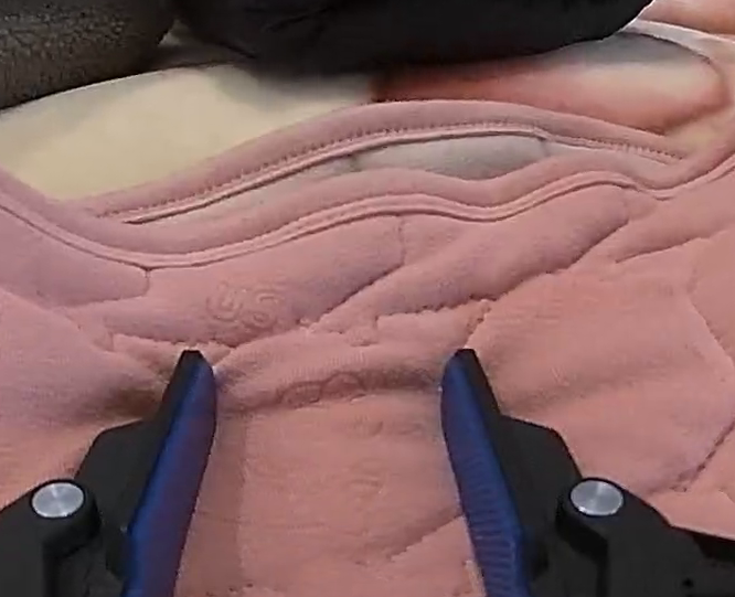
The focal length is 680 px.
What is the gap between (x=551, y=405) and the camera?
0.12 metres

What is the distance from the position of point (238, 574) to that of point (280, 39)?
20.9 centimetres

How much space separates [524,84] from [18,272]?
21.0cm

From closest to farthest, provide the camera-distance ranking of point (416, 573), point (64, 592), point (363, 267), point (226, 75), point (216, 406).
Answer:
point (64, 592) < point (416, 573) < point (216, 406) < point (363, 267) < point (226, 75)

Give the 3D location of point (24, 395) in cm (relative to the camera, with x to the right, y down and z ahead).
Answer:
(-5.9, 1.8, 10.7)

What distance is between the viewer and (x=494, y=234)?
0.15 meters

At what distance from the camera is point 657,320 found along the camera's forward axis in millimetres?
135

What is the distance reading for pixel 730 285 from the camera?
14.1 cm

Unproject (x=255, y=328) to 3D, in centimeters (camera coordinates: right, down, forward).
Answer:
(-2.2, 0.6, 13.5)

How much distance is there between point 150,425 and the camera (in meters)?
0.10

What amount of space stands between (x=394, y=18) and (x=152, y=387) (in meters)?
0.19

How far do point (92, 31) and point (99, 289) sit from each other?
0.18 m

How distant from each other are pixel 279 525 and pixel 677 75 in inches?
10.83

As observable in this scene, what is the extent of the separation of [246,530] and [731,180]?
14.8cm

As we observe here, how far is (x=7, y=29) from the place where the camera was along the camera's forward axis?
0.23m

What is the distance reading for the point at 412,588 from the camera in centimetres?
9.5

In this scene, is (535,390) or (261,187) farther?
(261,187)

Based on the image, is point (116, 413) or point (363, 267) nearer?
point (116, 413)

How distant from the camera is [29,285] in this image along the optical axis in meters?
0.12

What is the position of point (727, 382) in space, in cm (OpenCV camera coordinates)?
(7.3, 1.9, 12.4)

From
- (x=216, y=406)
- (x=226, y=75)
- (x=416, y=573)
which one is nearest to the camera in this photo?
(x=416, y=573)

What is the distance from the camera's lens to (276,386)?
0.12 metres

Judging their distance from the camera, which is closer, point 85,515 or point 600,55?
point 85,515
